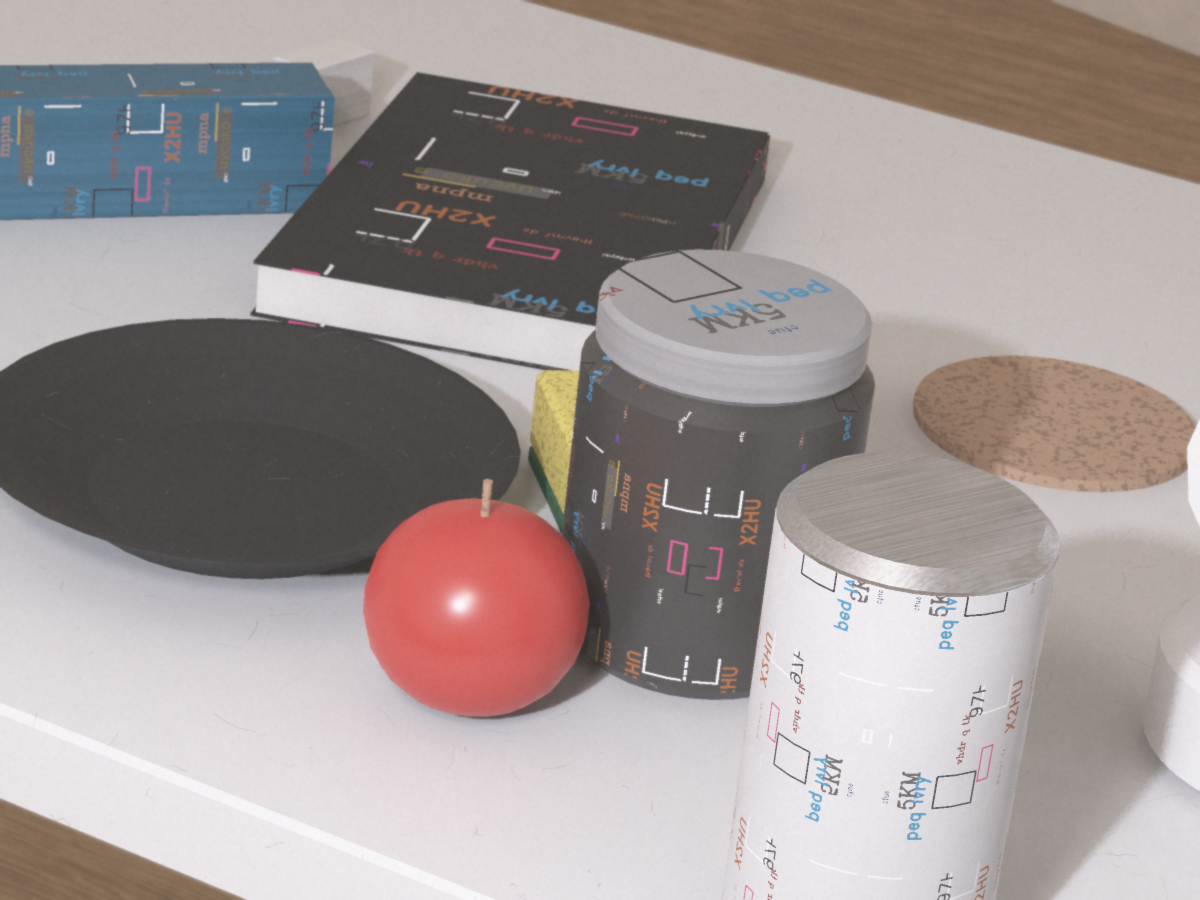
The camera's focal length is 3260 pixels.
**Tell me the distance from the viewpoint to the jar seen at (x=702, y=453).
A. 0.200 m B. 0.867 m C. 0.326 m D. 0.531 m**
B

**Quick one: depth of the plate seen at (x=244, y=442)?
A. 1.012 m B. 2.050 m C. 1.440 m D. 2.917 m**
A

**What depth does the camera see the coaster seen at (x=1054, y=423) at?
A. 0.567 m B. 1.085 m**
B

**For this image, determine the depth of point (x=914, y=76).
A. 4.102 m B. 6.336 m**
A

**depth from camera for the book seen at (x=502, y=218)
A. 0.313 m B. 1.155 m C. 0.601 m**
B

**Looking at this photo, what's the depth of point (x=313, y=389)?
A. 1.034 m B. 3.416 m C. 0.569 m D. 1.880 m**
A

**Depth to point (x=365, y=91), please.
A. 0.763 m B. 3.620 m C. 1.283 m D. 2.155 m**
C

